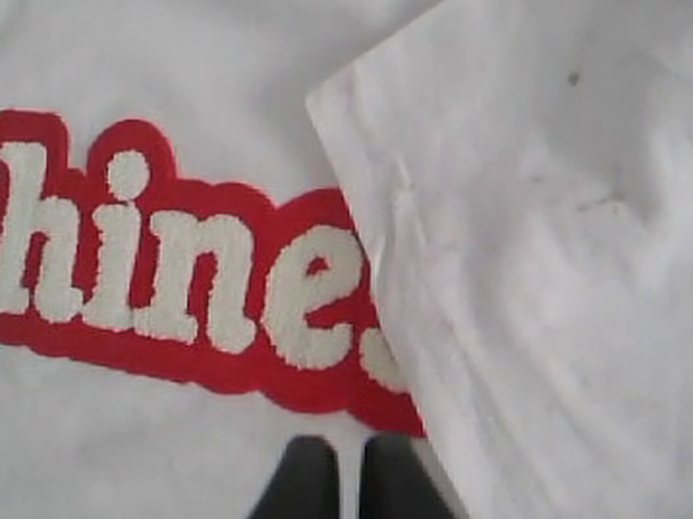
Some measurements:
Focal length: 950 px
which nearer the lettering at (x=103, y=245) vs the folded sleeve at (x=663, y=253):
the folded sleeve
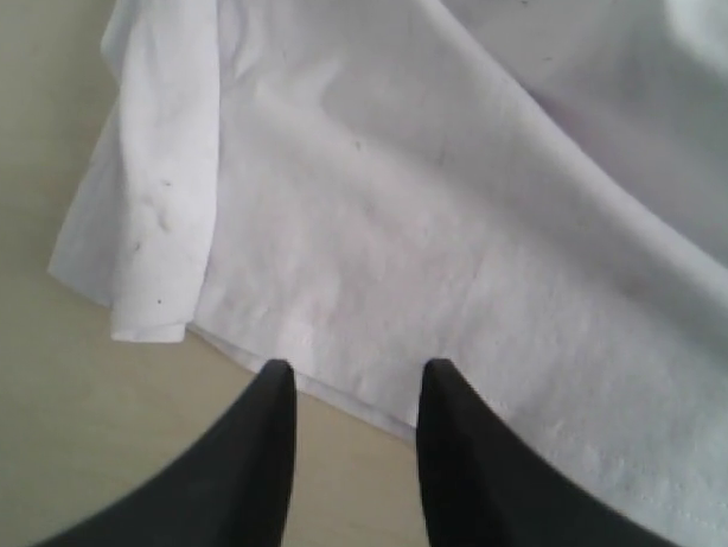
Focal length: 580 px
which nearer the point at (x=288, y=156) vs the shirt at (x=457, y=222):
the shirt at (x=457, y=222)
